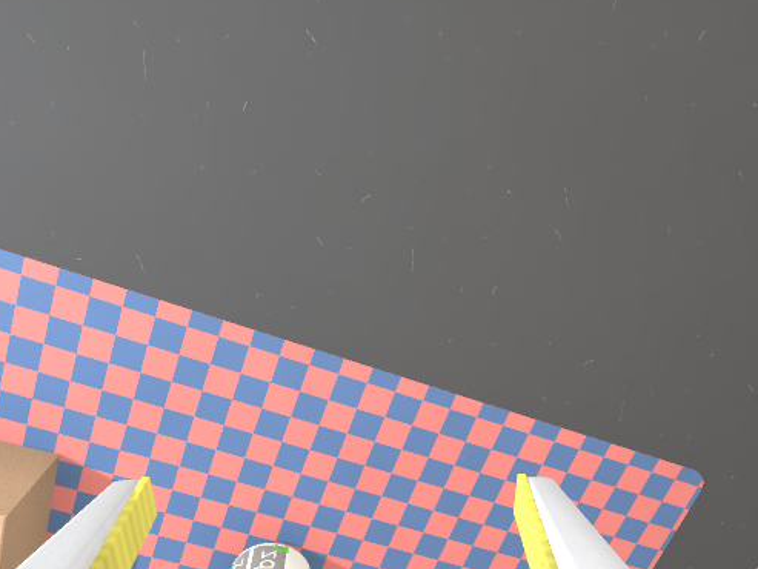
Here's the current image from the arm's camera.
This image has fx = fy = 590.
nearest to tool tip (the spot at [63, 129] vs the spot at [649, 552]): the spot at [63, 129]
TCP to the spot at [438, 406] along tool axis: 216 mm
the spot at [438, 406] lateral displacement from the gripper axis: 45 mm right
